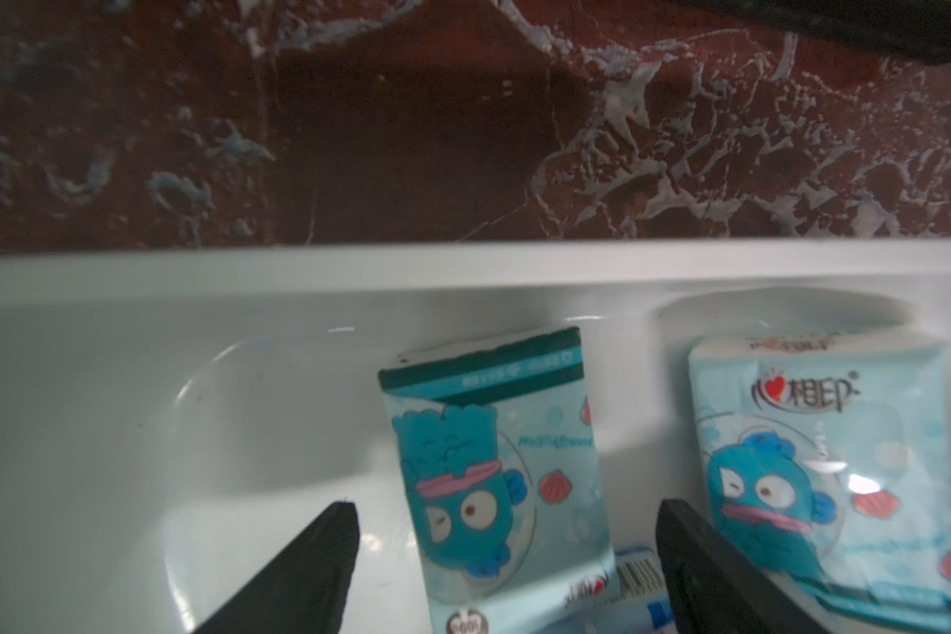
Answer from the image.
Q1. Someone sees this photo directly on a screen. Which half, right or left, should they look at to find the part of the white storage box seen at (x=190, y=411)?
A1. left

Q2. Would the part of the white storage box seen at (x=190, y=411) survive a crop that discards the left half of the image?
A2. no

